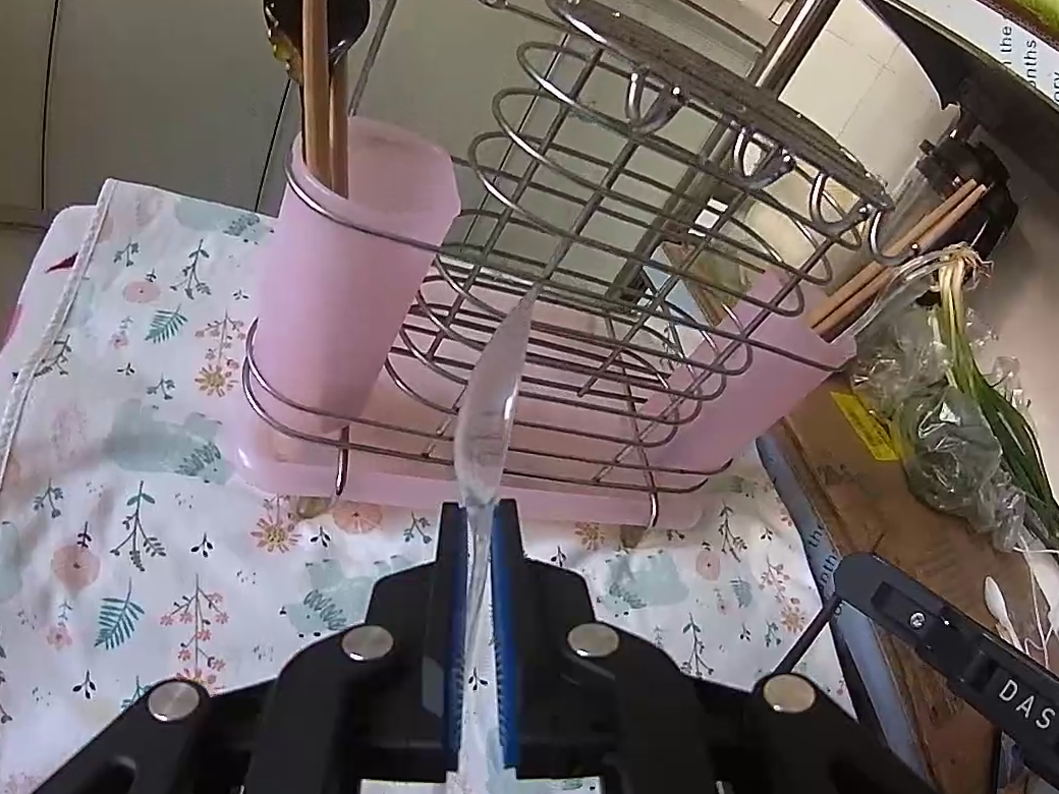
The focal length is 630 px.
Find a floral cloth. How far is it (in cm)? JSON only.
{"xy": [125, 564], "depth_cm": 22.9}
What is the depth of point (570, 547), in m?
0.33
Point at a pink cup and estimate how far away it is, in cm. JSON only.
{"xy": [334, 284], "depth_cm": 20.8}
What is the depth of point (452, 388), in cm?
32.8
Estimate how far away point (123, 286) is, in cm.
32.0
